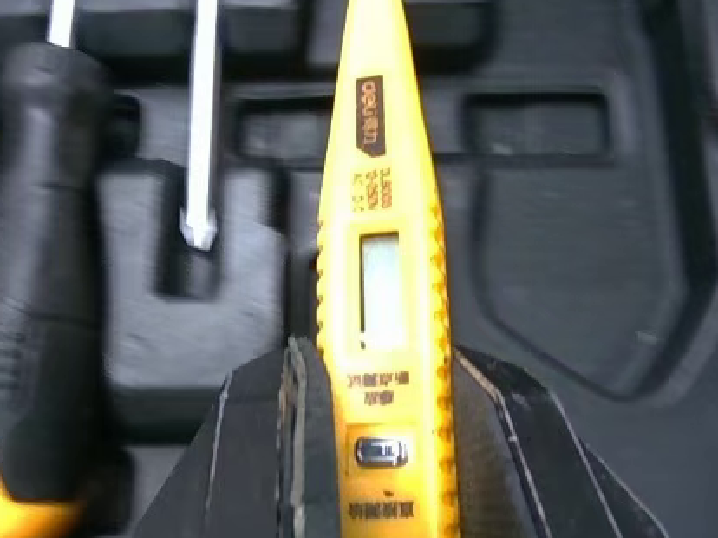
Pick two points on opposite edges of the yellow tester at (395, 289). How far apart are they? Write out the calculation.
Actual span ≈ 1.8 cm
Opposite edges: (316, 294), (448, 286)
Span in pixels = sqrt((448 - 316)^2 + (294 - 286)^2) = 132 px
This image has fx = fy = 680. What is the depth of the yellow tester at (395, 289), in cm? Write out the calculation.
Distance = focal length * actual span / span in pixels = 680 * 1.8 / 132 = 9.3 cm
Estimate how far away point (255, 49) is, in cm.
12.7
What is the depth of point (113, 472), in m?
0.118
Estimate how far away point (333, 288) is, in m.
0.094
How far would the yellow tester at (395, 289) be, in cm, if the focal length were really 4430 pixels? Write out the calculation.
Distance = focal length * actual span / span in pixels = 4430 * 1.8 / 132 = 60.4 cm
